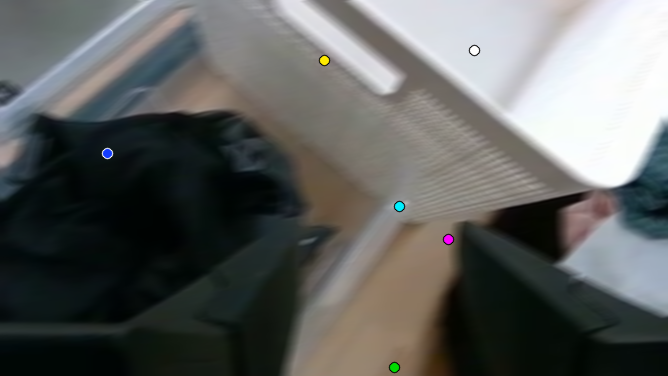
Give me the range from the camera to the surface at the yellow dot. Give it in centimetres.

24.0

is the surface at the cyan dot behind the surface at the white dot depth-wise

No

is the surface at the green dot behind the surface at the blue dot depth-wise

Yes

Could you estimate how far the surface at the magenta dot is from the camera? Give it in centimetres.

39.2

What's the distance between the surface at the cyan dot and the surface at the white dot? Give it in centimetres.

28.5

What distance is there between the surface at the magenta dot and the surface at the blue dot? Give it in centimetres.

29.4

